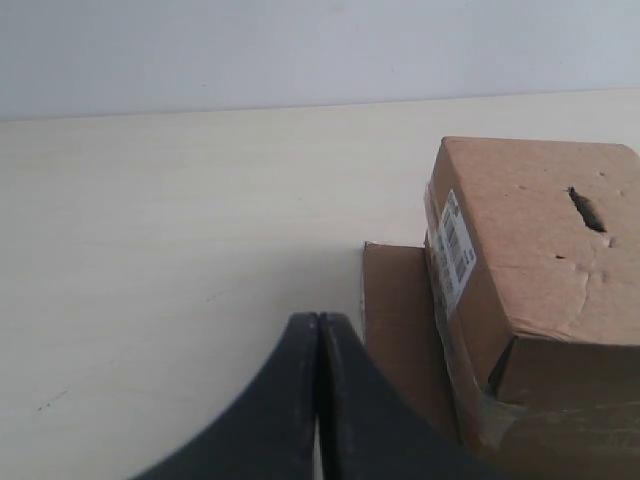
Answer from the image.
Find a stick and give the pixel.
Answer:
I can't answer that: there isn't a stick in the photo.
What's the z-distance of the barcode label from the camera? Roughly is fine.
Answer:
roughly 12 inches
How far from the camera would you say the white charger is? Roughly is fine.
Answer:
I can't tell, because I don't see any white charger.
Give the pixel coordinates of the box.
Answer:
column 530, row 251
